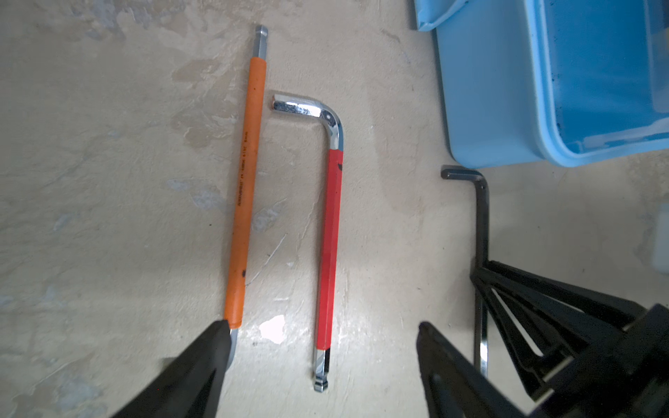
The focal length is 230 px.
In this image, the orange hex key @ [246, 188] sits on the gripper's left.
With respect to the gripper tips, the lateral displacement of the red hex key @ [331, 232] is 8mm right.
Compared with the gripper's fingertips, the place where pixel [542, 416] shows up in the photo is lower.
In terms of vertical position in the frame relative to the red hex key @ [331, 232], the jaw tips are further down.
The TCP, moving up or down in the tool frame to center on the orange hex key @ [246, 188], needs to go 30mm up.
